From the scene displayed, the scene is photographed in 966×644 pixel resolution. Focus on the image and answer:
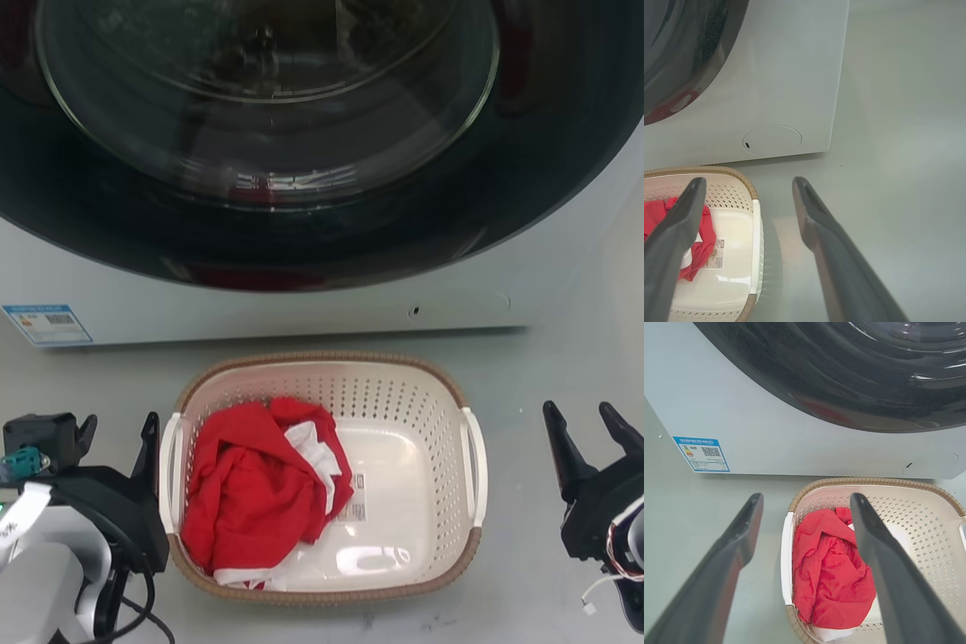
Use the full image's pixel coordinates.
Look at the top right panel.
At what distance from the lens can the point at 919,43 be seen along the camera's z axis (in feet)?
2.125

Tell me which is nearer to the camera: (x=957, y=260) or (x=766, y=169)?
(x=957, y=260)

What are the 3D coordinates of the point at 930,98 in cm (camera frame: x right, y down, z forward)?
(26.8, -13.4, 55.0)

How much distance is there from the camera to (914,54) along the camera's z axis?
62.8cm

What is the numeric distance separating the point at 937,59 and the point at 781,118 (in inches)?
18.44

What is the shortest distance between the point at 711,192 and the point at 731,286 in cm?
16.2

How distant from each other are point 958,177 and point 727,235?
1.410 ft

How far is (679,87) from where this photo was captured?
24.1cm

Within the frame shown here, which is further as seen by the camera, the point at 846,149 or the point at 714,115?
the point at 846,149

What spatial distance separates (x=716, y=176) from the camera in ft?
1.080

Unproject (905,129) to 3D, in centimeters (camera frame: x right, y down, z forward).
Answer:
(20.5, -6.4, 51.5)

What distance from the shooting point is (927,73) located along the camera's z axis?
590 millimetres

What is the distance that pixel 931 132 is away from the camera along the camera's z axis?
0.505 metres

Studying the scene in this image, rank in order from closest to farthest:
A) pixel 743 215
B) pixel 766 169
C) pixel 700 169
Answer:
pixel 700 169, pixel 743 215, pixel 766 169

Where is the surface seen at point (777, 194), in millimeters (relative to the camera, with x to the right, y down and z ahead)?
(-55, 71, 453)

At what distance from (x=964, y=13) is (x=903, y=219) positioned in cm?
62.4

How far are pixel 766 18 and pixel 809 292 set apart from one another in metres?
0.384

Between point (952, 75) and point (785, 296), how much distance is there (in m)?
0.597

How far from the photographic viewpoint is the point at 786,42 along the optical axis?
25.5 cm

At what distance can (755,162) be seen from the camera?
500 millimetres

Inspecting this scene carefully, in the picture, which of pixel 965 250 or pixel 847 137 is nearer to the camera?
pixel 965 250

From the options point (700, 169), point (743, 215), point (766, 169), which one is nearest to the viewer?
point (700, 169)

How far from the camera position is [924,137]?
50.0 centimetres
